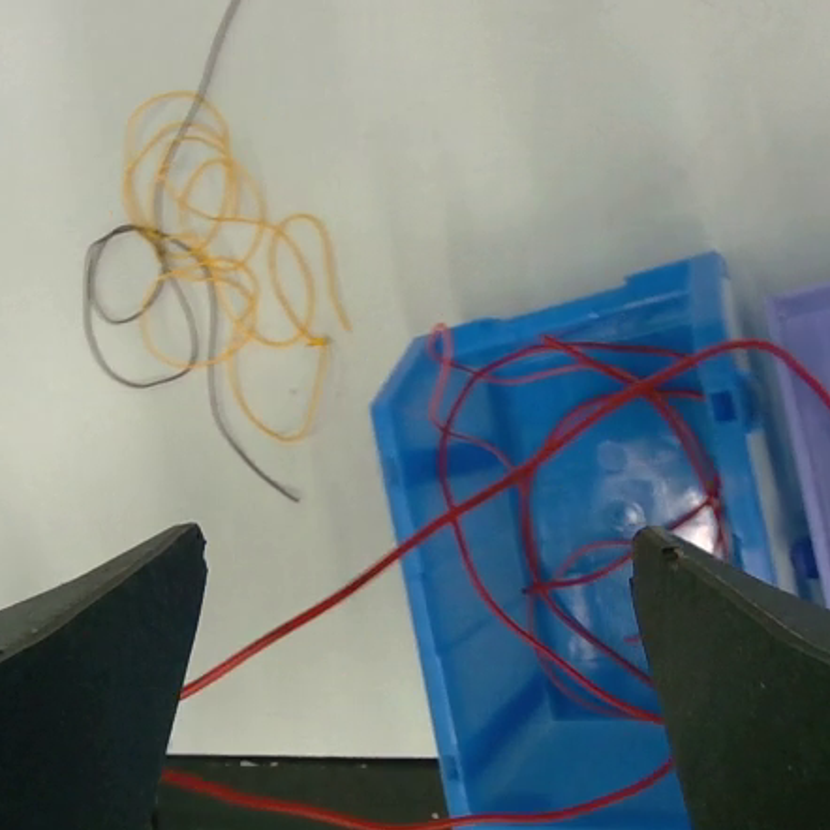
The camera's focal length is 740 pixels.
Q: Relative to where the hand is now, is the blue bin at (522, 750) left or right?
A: Right
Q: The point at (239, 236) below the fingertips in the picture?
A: No
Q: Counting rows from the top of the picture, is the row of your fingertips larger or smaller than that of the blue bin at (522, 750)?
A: Smaller
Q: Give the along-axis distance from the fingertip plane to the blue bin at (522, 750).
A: Roughly 37 mm
